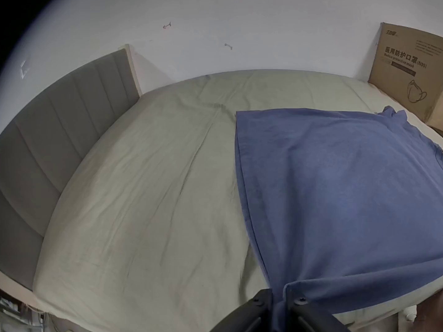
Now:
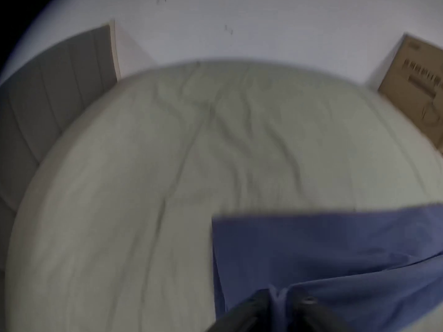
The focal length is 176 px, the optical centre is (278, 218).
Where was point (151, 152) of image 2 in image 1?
[184, 133]
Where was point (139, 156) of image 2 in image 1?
[176, 135]
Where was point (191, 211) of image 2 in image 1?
[213, 155]
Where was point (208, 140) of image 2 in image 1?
[222, 123]
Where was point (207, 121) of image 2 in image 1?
[221, 113]
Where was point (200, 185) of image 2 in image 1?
[218, 143]
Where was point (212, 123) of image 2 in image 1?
[224, 114]
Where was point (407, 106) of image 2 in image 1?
[394, 89]
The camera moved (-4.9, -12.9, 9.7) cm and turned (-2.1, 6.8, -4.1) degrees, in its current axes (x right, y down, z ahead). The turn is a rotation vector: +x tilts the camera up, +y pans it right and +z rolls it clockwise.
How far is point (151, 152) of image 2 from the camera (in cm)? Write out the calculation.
In image 1: (184, 133)
Lens distortion: too large to triangulate
Depth by eye ≈ 21.2 cm
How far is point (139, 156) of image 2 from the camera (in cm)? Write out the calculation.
In image 1: (176, 135)
Lens distortion: too large to triangulate
Depth by eye ≈ 20.5 cm
